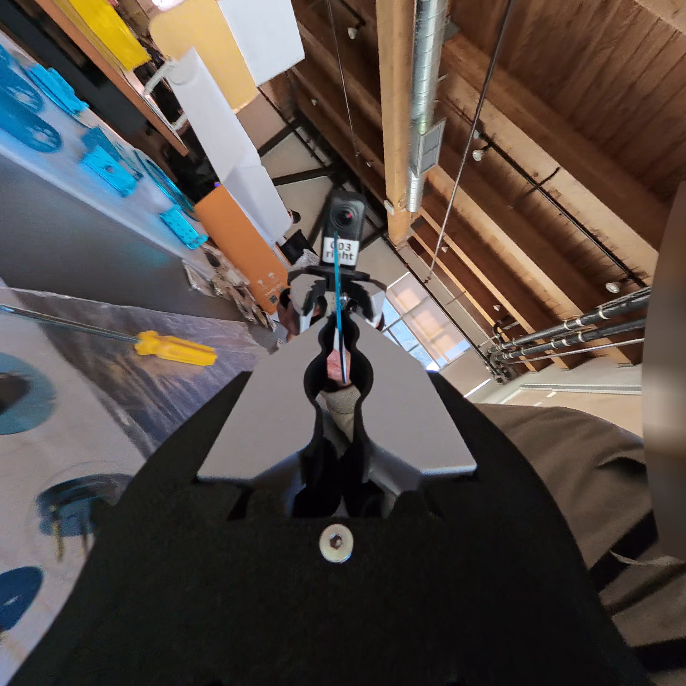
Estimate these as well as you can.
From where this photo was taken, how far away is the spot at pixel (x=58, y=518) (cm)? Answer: Estimated at 10.5 cm.
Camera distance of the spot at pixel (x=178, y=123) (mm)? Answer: Maybe 1084 mm.
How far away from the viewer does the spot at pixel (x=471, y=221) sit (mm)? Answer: 4698 mm from the camera.
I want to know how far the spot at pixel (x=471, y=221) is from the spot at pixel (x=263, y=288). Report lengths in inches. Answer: I'd say 199.3 in.
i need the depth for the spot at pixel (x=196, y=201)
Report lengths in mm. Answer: 3096 mm or so.
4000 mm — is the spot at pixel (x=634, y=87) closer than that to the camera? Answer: Yes.
